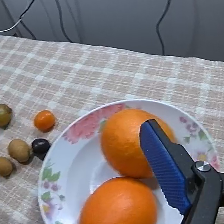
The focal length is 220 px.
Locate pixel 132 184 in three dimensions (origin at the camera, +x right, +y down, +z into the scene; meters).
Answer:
(0.019, 0.061, 0.174)

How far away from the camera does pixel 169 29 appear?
1.459 feet

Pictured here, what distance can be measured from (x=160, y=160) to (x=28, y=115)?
0.782 ft

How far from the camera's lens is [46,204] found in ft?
0.639

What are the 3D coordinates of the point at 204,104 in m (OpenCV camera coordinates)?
(0.121, -0.005, 0.265)

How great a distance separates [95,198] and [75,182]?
0.061m

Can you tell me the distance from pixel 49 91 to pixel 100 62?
9.1 centimetres

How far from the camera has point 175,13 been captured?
40.4 centimetres

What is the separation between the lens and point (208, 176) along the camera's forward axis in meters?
0.079

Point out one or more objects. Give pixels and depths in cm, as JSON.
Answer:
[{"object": "floral plate", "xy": [63, 187], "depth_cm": 21.3}, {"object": "checked cloth", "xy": [133, 73], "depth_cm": 30.8}]

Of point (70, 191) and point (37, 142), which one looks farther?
point (37, 142)

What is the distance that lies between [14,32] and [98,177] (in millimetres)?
585

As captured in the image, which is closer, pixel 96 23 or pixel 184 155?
pixel 184 155

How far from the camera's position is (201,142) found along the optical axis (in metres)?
0.210

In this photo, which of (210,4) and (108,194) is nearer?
(108,194)

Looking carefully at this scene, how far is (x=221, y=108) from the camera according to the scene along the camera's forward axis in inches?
10.10

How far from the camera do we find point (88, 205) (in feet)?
0.545

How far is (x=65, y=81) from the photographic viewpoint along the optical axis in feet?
1.039
